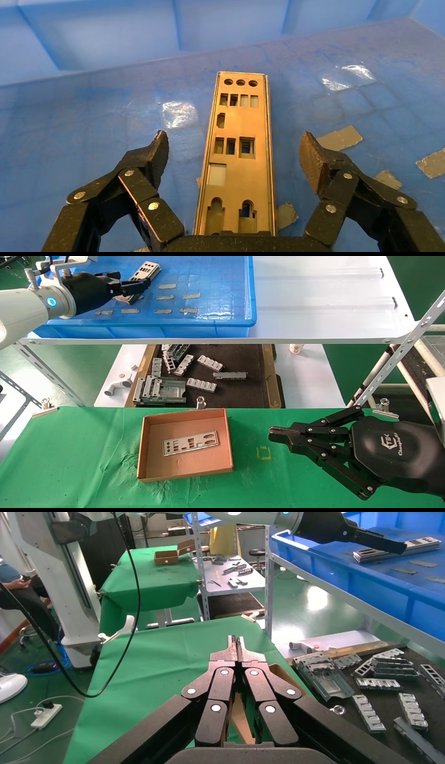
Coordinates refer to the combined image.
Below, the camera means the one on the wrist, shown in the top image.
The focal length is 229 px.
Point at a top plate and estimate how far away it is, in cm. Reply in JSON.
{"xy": [239, 173], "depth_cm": 15.5}
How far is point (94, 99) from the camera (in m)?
0.21
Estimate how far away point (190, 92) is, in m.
0.22
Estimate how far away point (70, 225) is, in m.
0.08
